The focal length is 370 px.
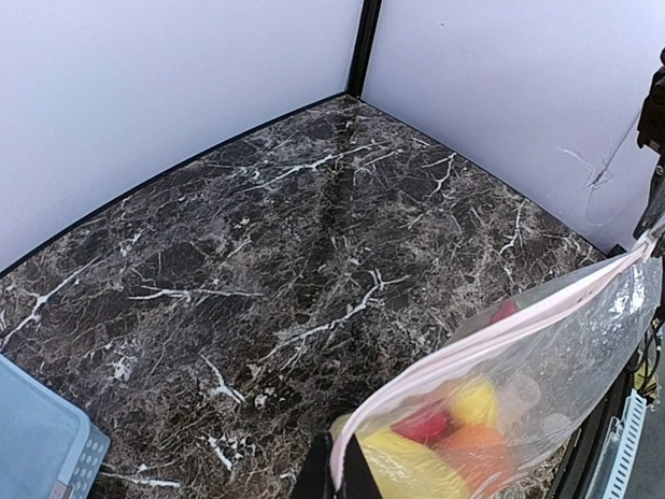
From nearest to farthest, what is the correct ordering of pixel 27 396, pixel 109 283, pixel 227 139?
1. pixel 27 396
2. pixel 109 283
3. pixel 227 139

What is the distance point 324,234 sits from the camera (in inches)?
20.39

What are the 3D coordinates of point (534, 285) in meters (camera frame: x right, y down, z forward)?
(0.315, 0.056, 0.516)

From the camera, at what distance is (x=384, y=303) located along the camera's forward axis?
1.502 feet

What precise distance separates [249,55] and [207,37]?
10.1 cm

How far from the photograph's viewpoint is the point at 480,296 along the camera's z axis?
0.487 m

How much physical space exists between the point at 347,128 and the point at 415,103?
0.206 meters

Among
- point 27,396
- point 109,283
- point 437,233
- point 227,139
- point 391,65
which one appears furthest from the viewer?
point 391,65

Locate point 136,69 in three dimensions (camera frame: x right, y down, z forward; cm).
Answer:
(-27.9, -25.7, 43.1)

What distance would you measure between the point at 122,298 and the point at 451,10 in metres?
0.777

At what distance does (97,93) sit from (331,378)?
0.478 meters

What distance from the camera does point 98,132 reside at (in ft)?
1.442

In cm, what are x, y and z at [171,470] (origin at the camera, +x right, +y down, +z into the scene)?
(-15.5, 21.4, 29.0)

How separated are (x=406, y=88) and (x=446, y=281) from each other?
1.681 feet

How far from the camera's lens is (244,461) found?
0.311m

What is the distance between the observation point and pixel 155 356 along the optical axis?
364 millimetres

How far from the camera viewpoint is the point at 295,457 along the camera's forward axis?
321 millimetres

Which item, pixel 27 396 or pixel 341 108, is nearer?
pixel 27 396

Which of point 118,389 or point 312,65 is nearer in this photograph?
point 118,389

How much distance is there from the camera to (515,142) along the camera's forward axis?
2.261 ft

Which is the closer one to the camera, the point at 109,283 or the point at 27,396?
the point at 27,396

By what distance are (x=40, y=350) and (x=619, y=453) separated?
0.753 m

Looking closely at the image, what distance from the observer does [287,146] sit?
64.4 cm
